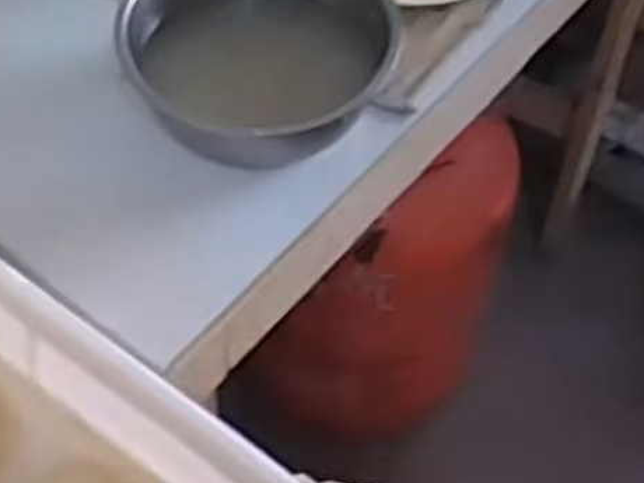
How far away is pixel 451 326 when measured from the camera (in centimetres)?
133.7

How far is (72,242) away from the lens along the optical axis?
2.830 ft

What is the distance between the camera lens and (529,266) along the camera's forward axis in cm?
172.0

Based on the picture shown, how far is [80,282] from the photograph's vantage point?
86.1 cm

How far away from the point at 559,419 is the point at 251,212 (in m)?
0.930

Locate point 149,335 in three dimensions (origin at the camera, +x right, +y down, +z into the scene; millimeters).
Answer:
(-134, 72, 866)

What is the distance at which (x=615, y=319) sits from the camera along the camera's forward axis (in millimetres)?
1715

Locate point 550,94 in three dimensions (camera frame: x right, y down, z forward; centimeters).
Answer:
(32.9, -21.4, 164.4)

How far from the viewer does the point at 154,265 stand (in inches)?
34.18

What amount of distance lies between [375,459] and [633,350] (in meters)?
0.507

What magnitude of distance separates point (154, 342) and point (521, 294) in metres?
0.948

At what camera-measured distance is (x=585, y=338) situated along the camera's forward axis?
5.573 ft

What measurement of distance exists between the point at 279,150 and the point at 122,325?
0.191m

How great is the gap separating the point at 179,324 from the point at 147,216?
87 millimetres

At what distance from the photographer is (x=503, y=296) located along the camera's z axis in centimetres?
171.5

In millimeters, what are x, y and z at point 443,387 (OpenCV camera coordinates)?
(151, 183, 1456)

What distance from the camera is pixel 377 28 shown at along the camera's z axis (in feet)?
2.734
